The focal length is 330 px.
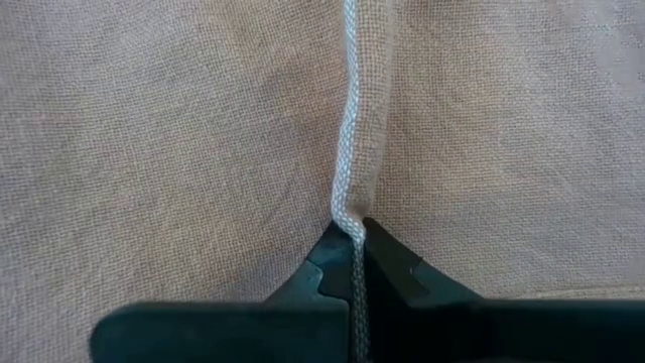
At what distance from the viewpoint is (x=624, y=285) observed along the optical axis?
0.11 meters

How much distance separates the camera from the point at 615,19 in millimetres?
107

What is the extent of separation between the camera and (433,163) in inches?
4.23

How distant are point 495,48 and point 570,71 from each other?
0.03 m

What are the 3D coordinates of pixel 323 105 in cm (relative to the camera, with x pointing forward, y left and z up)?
(10.6, 0.0, 2.5)

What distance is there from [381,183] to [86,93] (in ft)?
0.31

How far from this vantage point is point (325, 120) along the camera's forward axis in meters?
0.11

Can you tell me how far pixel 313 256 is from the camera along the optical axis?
76 mm

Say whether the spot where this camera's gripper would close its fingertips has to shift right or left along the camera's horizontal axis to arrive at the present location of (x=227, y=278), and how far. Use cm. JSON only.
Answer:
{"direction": "left", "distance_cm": 3.9}

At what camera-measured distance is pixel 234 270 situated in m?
0.10

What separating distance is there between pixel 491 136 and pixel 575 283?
5.6 centimetres

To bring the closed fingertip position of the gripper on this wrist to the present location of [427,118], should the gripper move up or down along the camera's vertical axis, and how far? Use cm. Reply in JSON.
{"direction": "up", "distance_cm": 4.0}

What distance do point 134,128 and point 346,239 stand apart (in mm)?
72

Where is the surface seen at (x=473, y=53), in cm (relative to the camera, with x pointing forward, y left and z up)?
(11.1, -5.2, 4.4)

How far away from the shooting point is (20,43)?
9.5 centimetres

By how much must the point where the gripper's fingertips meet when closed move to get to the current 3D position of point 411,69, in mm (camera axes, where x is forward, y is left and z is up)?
(2, -20, 57)

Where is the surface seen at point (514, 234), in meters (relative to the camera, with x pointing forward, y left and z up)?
(0.106, -0.063, -0.017)

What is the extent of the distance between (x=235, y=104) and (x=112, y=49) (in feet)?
0.13

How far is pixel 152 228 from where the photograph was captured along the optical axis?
0.322 ft

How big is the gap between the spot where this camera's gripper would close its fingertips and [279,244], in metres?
0.03

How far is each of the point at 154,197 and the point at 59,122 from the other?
35mm

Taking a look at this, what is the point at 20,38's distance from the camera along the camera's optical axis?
0.310 feet
